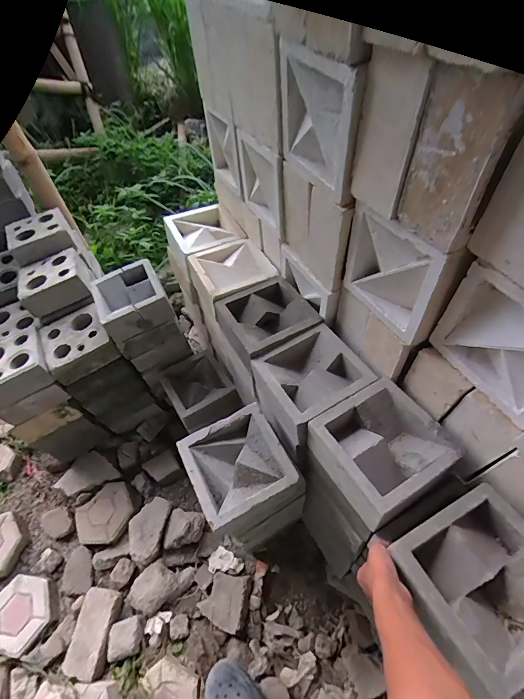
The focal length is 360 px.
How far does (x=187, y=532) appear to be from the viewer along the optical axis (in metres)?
1.162

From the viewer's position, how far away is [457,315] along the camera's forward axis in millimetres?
574

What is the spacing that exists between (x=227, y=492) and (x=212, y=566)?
1.925 feet

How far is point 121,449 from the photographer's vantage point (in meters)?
1.370

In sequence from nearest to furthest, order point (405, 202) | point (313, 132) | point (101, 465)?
1. point (405, 202)
2. point (313, 132)
3. point (101, 465)

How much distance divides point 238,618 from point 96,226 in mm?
1806

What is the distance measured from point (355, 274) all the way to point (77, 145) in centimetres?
197.8

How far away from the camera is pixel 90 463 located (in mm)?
1341

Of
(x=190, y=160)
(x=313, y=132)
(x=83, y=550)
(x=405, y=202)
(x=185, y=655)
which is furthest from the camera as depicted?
(x=190, y=160)

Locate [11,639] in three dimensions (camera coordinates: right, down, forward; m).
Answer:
(-0.745, 0.861, 1.060)

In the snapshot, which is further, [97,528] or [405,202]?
[97,528]

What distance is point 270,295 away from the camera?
0.925 m

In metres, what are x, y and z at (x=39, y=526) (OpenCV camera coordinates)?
(-0.777, 0.618, 1.248)

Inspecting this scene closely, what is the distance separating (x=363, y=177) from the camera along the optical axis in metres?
0.633

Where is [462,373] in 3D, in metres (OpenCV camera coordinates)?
(0.342, 0.040, 0.608)

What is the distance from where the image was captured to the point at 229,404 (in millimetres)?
1177

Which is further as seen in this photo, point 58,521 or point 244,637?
point 58,521

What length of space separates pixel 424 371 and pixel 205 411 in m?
0.716

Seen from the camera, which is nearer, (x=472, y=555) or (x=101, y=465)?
(x=472, y=555)

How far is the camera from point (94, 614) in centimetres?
110.4

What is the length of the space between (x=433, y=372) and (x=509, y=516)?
248mm

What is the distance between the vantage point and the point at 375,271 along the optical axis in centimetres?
67.2

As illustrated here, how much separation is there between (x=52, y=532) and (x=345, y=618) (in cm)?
100.3
